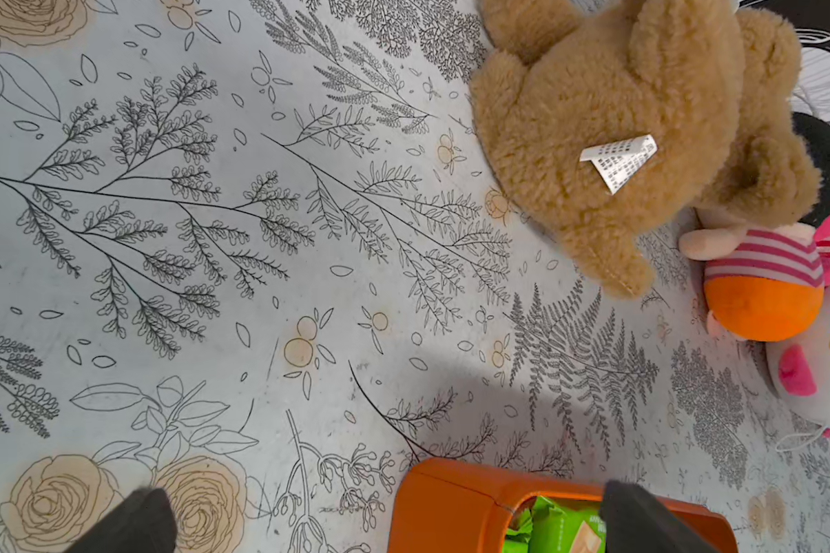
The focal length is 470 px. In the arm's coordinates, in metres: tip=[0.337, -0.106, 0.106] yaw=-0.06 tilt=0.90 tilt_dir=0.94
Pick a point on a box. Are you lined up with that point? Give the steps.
Box: at (437, 543)
Going straight down, the gripper lands at: (231, 444)
Offset right in the image ~ 0.075 m
Offset up in the image ~ -0.038 m
Image right, in the arm's axes = (cos(yaw), sin(yaw)) = (cos(-0.06), sin(-0.06)) = (0.998, -0.060)
Image up, in the arm's axes = (-sin(yaw), cos(yaw)) = (0.060, 0.998)
Move = offset right * image right + offset up * image up = 0.075 * (0.998, -0.060) + (-0.038) * (0.060, 0.998) = (0.073, -0.042) m
New position = tip + move = (0.337, -0.106) + (0.073, -0.042) = (0.410, -0.148) m
Distance to move = sqrt(0.073**2 + (-0.042)**2) = 0.084 m
Lined up (within 0.02 m)? 0.084 >= 0.02, so no
